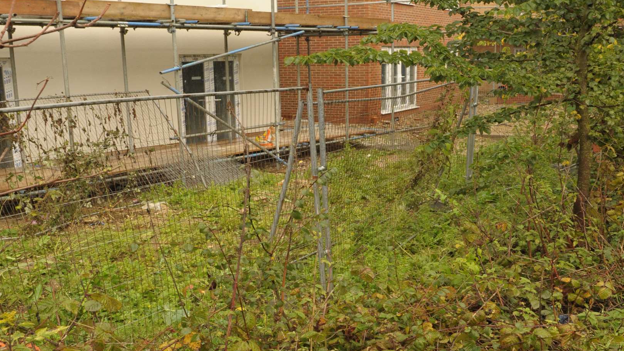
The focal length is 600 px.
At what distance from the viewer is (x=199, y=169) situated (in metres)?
5.43

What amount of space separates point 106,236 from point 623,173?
4.74 meters

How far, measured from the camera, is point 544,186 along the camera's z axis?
588 cm

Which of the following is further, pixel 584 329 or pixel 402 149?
pixel 402 149

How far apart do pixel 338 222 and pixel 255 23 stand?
25.8 ft

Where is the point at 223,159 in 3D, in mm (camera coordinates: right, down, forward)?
(-894, -166, 6051)

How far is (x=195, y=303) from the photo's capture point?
503 centimetres

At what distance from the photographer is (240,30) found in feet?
41.3

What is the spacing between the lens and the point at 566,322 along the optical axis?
4400 mm

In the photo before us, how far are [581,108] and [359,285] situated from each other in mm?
3013

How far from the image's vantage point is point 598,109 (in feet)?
20.0

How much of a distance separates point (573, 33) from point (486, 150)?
178cm

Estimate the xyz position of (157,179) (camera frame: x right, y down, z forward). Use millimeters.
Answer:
(-1183, 28, 4583)

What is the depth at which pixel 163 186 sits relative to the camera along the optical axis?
445 centimetres

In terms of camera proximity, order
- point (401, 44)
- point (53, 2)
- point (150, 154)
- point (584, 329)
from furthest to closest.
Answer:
point (401, 44)
point (53, 2)
point (150, 154)
point (584, 329)

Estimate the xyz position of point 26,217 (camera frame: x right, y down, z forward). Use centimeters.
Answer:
(-194, 28, 404)

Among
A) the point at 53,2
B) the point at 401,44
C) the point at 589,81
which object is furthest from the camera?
the point at 401,44

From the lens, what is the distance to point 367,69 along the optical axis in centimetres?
1854

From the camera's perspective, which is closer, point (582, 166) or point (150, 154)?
point (150, 154)

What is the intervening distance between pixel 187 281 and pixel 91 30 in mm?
7846

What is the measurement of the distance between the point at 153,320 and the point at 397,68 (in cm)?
1755

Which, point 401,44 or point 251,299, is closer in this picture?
point 251,299

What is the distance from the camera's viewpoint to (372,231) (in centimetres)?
645
